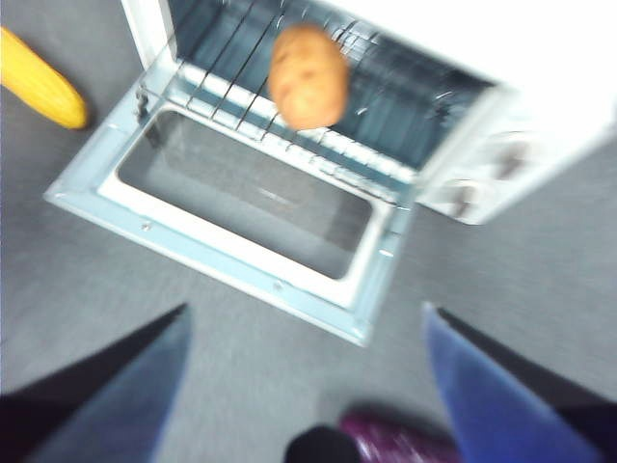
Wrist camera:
<question>Pick the nearer of the potato @ (309, 72) and the yellow corn cob @ (40, 86).</question>
<answer>The potato</answer>
<question>Grasp planning: width of the potato @ (309, 72)?</question>
<answer>61 millimetres</answer>
<question>Tell me the distance between the yellow corn cob @ (40, 86) and the potato @ (309, 72).</question>
<answer>257 millimetres</answer>
